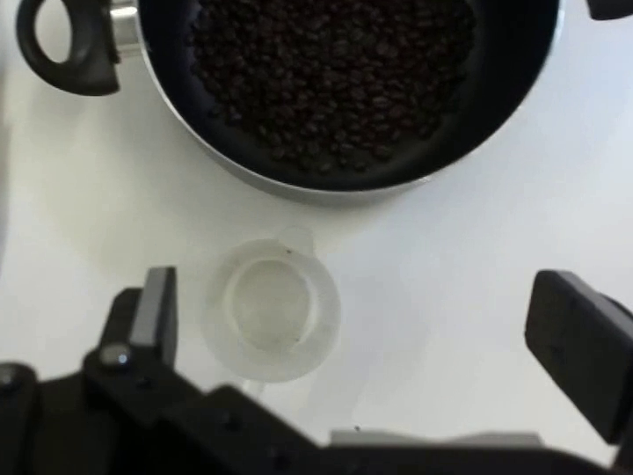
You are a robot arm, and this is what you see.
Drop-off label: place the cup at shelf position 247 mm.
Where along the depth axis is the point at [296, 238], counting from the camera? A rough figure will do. The distance between the lens and the point at [296, 238] is 47 cm.
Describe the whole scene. A dark-lined pan holding many small dark beans sits at the top of a white surface. Below it is a small translucent round container, and black gripper parts reach in from the lower left and the right.
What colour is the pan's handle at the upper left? Black
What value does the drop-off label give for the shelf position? 247 mm
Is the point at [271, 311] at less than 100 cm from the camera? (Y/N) Y
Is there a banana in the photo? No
